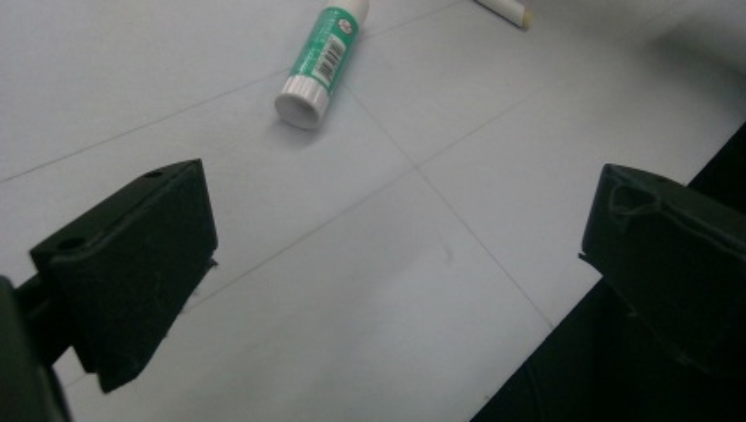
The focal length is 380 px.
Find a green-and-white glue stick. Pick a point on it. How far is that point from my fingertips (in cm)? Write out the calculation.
Where the fingertips would meet: at (389, 194), depth: about 10.8 cm
Green-and-white glue stick: at (322, 51), depth: about 20.1 cm
Ahead = object depth - fingertip depth = 20.1 - 10.8 = 9.3 cm
Right of the fingertips: about -3.1 cm
Down from the fingertips: about -7.9 cm
Straight-line distance = sqrt(ahead^2 + right^2 + down^2) = sqrt(9.3^2 + (-3.1)^2 + (-7.9)^2) = 12.6 cm
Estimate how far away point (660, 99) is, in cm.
28.2
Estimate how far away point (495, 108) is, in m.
0.243
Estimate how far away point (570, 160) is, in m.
0.237
